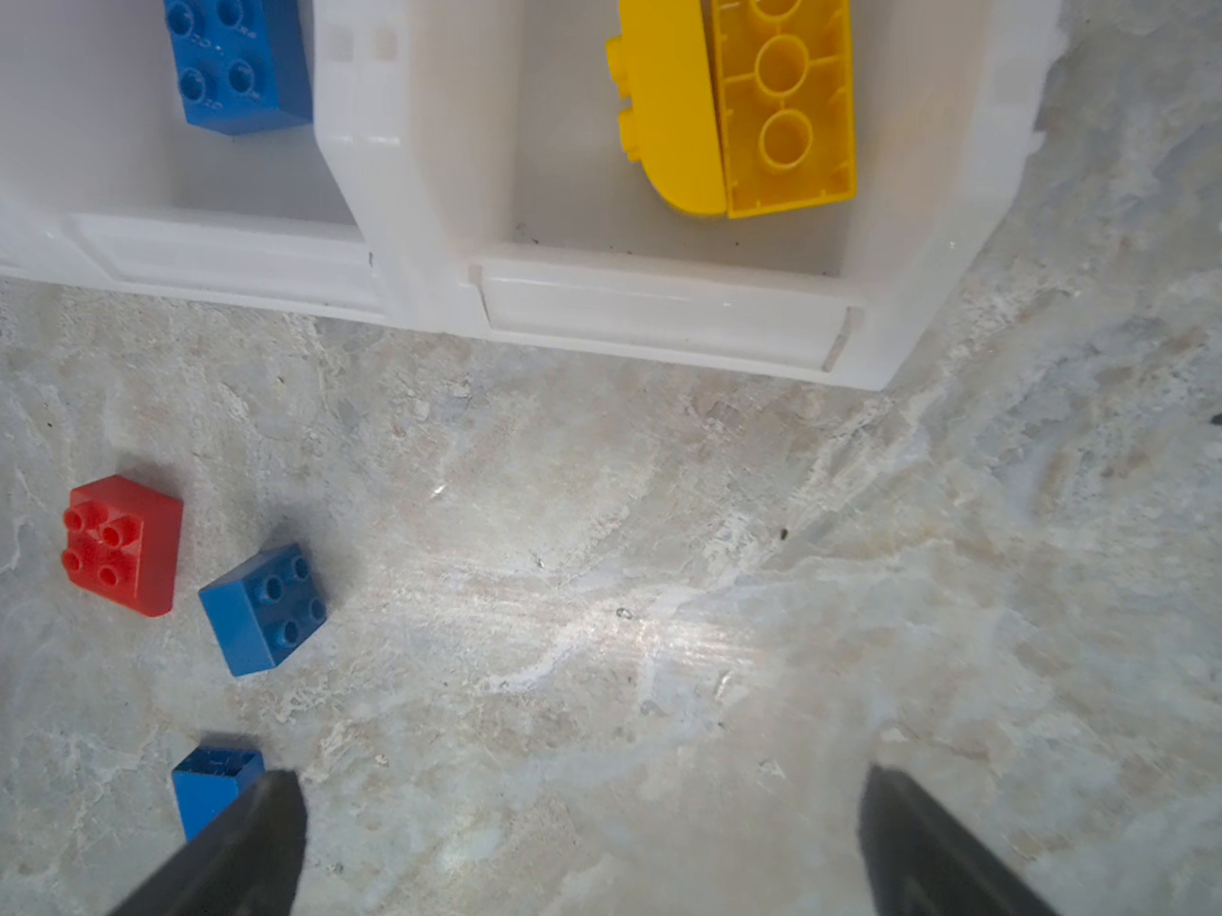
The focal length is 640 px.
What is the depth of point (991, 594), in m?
0.200
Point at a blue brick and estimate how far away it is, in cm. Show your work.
Location: (266, 606)
Edges: (245, 562), (286, 656)
Apparent span = √((286 − 245)² + (656 − 562)²) = 103 px
Physical span ≈ 3.4 cm
Distance from the camera = focal length × physical span / apparent span = 640 × 3.4 / 103 = 21.1 cm
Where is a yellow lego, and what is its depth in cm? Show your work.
Location: (665, 127)
Edges: (612, 74), (707, 60)
Apparent span = √((707 − 612)² + (74 − 60)²) = 96 px
Physical span ≈ 2.4 cm
Distance from the camera = focal length × physical span / apparent span = 640 × 2.4 / 96 = 16.0 cm
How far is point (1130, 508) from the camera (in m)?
0.187
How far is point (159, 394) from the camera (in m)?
0.243
